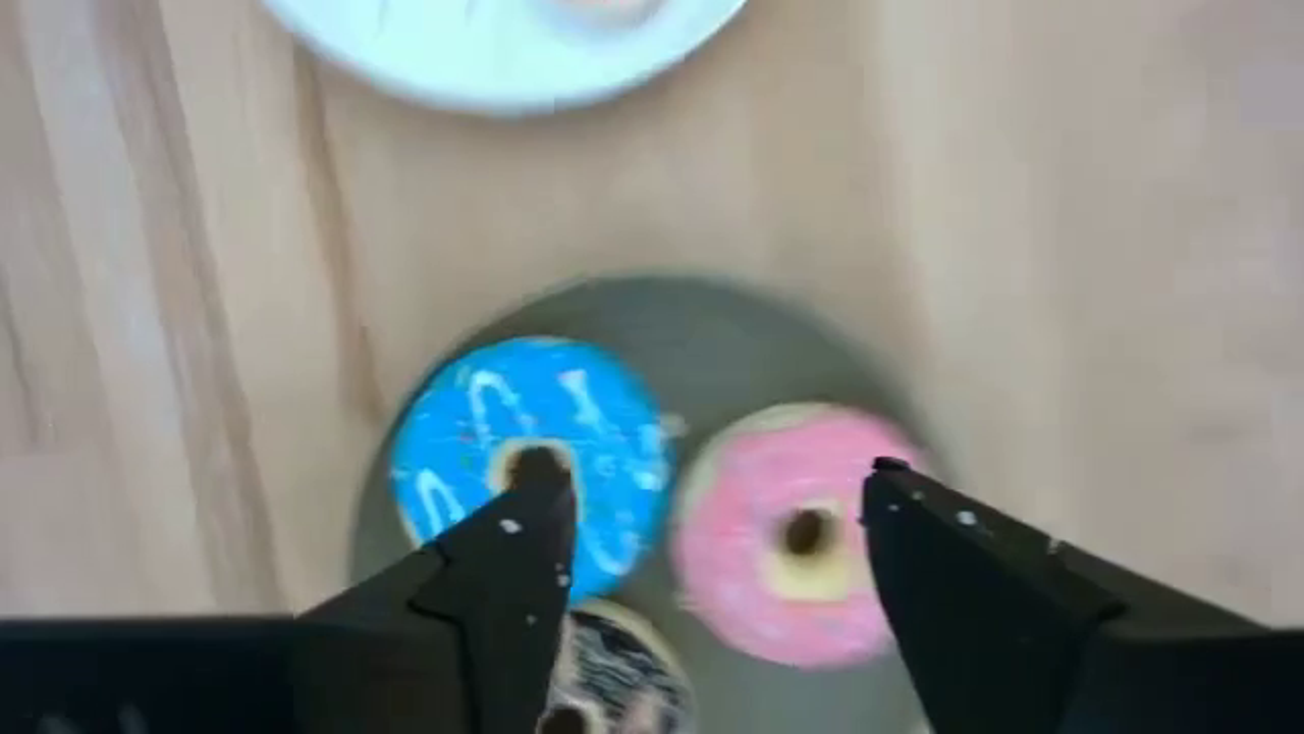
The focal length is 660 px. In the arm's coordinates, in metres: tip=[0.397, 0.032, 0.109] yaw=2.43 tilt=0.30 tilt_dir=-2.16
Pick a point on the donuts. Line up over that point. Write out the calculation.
Donuts: pixel (801, 535)
Where the gripper would land: (700, 408)
Gap right in the picture ≈ 0.029 m
Gap up in the picture ≈ -0.033 m
Picture right, in the arm's axes = (cos(yaw), sin(yaw)) = (cos(2.43), sin(2.43)) = (-0.757, 0.653)
Picture up, in the arm's axes = (-sin(yaw), cos(yaw)) = (-0.653, -0.757)
Move = gap right × picture right + gap up × picture up = 0.029 × (-0.757, 0.653) + (-0.033) × (-0.653, -0.757) = (0.000, 0.044) m
Target = tip + move = (0.397, 0.032) + (0.000, 0.044) = (0.397, 0.076) m
Length of the move = √(0.000² + 0.044²) = 0.044 m
Lined up before the move (within 0.02 m)? 0.044 ≥ 0.02, so no
